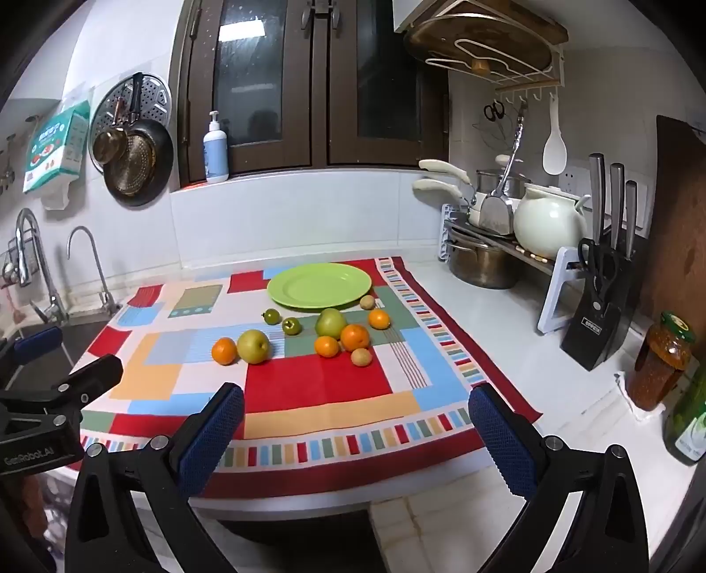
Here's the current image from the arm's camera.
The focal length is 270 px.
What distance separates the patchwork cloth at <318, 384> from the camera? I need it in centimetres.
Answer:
Approx. 33.8 centimetres.
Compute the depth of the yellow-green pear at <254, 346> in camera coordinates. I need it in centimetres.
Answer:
Approx. 34.9 centimetres.
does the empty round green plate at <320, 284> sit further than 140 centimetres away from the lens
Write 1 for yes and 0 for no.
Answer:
0
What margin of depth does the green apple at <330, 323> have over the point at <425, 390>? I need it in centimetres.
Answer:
Approx. 7.6 centimetres.
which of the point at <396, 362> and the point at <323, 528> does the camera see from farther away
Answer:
The point at <396, 362>.
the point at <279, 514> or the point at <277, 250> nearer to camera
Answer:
The point at <279, 514>.
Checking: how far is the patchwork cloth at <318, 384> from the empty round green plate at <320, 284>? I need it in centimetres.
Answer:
Approx. 29.3 centimetres.
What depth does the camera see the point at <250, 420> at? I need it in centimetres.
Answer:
Approx. 27.9 centimetres.
